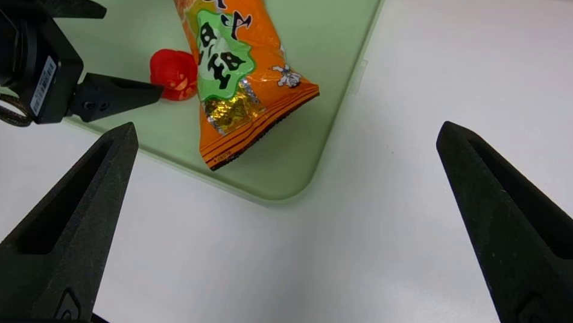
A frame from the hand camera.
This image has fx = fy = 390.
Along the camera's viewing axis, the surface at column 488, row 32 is 31.6 centimetres out.
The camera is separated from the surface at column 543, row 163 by 28.9 centimetres.
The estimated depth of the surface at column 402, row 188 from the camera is 30.2 centimetres.
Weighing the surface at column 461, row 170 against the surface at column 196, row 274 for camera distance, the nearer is the surface at column 461, row 170.
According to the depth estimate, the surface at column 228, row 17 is 29.5 centimetres from the camera.
